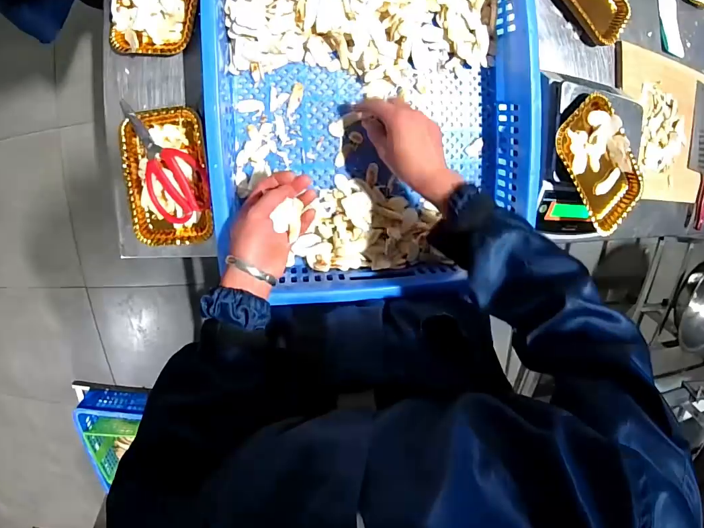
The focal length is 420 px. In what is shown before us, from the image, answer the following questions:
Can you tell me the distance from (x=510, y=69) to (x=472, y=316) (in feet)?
1.10

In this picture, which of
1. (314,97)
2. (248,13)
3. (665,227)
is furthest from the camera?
(665,227)

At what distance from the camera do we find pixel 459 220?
0.41m

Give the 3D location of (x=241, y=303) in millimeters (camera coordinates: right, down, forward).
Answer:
(-106, 39, 390)

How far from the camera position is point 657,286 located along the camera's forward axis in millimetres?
1588

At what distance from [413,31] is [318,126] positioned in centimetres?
18.4

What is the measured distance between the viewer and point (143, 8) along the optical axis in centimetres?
41.7

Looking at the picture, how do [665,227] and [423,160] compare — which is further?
[665,227]

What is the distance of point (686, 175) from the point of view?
63.1 centimetres

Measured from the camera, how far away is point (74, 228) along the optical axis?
3.948ft

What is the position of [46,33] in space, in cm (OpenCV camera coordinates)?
(-48.4, -36.5, 44.9)

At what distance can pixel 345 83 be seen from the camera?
0.51 m

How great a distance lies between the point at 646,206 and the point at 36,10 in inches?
44.85

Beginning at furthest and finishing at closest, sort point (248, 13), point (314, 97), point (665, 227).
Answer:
point (665, 227), point (314, 97), point (248, 13)

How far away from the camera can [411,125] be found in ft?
1.42

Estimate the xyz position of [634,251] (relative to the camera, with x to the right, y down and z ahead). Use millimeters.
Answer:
(1270, -24, 1533)

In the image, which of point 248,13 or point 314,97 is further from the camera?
point 314,97

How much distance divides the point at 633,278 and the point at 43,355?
2.56m

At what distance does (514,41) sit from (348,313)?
42.1cm

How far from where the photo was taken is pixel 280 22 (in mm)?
433

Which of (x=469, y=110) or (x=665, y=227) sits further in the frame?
(x=665, y=227)

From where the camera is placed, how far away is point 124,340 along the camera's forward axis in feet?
4.37

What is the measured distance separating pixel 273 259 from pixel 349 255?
146 mm
